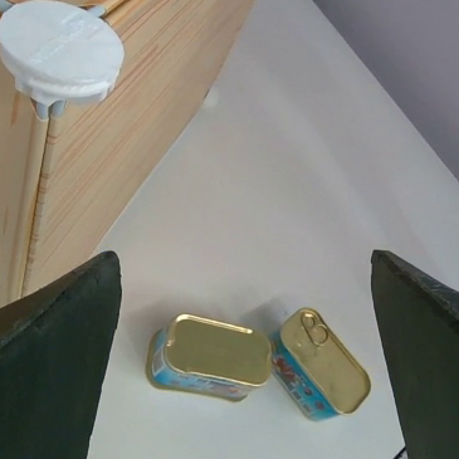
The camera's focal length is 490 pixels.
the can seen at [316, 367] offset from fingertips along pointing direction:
9.0 cm
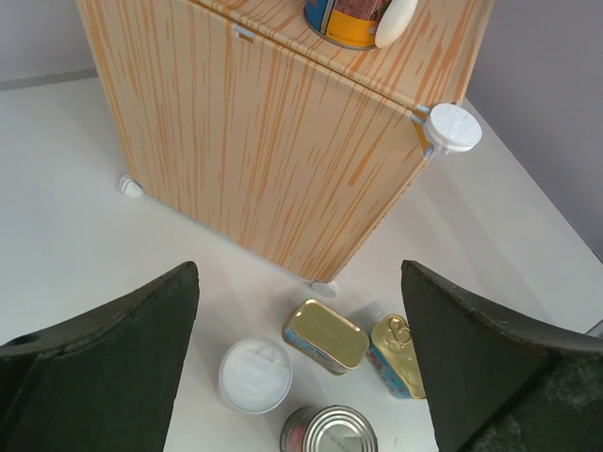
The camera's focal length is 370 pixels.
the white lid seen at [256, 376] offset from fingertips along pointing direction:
2.6 cm
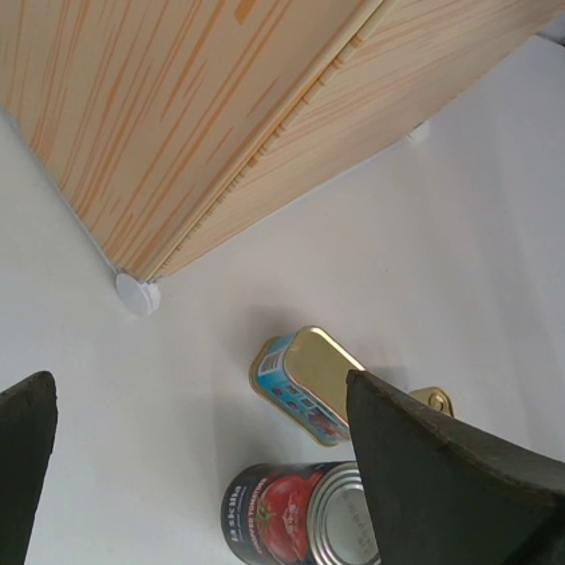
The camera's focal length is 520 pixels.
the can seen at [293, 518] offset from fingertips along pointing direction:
2.2 cm
